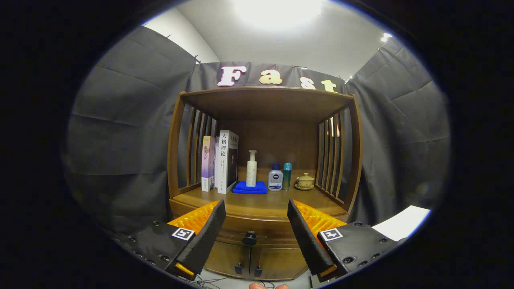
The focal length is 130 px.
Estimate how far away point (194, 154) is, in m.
0.479
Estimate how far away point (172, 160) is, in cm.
32.9
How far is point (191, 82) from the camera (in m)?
1.079
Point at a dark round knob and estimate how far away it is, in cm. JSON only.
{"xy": [249, 240], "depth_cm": 26.3}
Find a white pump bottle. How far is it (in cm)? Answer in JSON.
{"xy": [250, 163], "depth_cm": 54.5}
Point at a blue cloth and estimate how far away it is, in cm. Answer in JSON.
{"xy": [258, 190], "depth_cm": 48.4}
